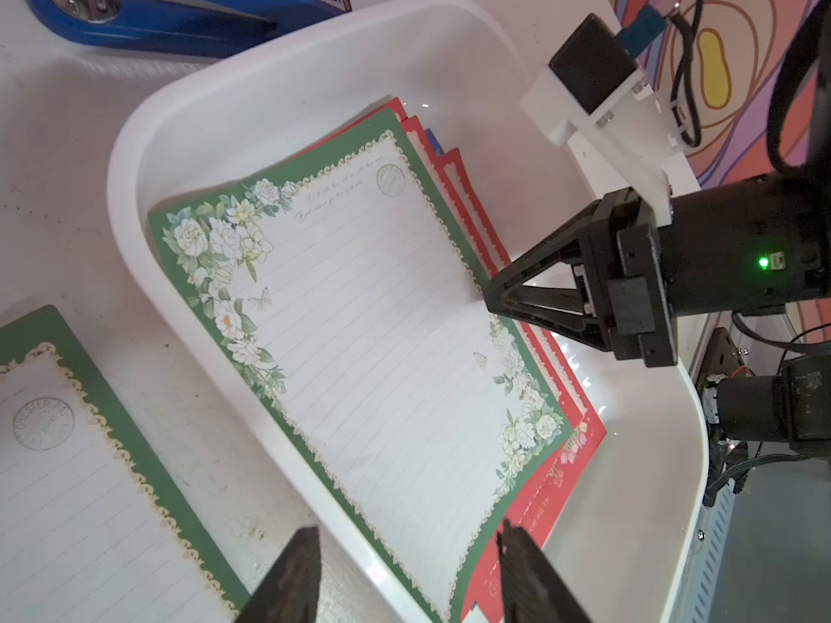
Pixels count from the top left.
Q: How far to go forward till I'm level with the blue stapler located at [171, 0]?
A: 7.2 in
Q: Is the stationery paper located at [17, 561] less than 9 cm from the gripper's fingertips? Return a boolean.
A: false
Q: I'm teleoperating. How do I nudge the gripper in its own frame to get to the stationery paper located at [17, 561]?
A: left by 5.8 in / down by 2.4 in / forward by 1.5 in
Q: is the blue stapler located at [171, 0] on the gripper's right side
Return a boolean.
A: false
